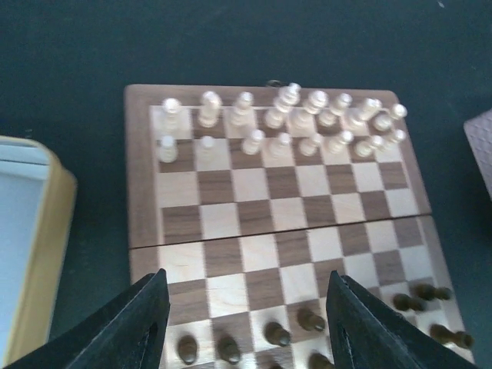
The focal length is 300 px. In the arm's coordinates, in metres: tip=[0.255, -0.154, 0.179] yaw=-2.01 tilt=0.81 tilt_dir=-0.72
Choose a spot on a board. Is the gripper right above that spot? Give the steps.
Board: at (238, 194)
Spot straight below the gripper: (195, 288)
Error right in the image ≈ 0.031 m
Error up in the image ≈ 0.078 m
Image right, in the arm's axes = (cos(yaw), sin(yaw)) = (cos(-2.01), sin(-2.01)) = (-0.425, -0.905)
Image up, in the arm's axes = (-sin(yaw), cos(yaw)) = (0.905, -0.425)
Move = error right · image right + error up · image up = 0.031 · (-0.425, -0.905) + 0.078 · (0.905, -0.425) = (0.057, -0.061) m
Target = tip + move = (0.255, -0.154) + (0.057, -0.061) = (0.312, -0.215) m
Length of the move = √(0.057² + (-0.061)²) = 0.083 m
Lined up (within 0.02 m)? 0.083 ≥ 0.02, so no
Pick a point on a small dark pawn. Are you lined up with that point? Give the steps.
Small dark pawn: at (187, 345)
Spot straight below the gripper: (195, 288)
Error right in the image ≈ -0.006 m
Error up in the image ≈ -0.037 m
Image right, in the arm's axes = (cos(yaw), sin(yaw)) = (cos(-2.01), sin(-2.01)) = (-0.425, -0.905)
Image up, in the arm's axes = (-sin(yaw), cos(yaw)) = (0.905, -0.425)
Move = error right · image right + error up · image up = -0.006 · (-0.425, -0.905) + (-0.037) · (0.905, -0.425) = (-0.031, 0.021) m
Target = tip + move = (0.255, -0.154) + (-0.031, 0.021) = (0.224, -0.133) m
Length of the move = √((-0.031)² + 0.021²) = 0.037 m
Lined up (within 0.02 m)? 0.037 ≥ 0.02, so no
